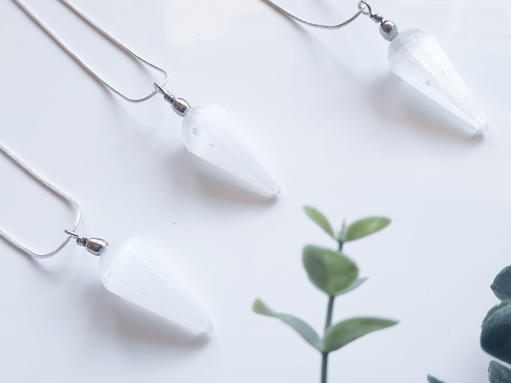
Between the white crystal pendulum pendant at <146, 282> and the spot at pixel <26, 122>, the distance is 6.8 centimeters.
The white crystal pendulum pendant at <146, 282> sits 26.6 centimeters from the camera.
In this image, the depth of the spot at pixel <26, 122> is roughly 30.1 centimeters.
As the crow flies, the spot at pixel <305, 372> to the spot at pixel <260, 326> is 1.7 centimeters.
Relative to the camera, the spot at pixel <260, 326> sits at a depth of 26.3 centimeters.
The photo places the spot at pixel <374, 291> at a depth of 26.4 centimeters.
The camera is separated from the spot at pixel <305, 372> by 25.6 centimeters.
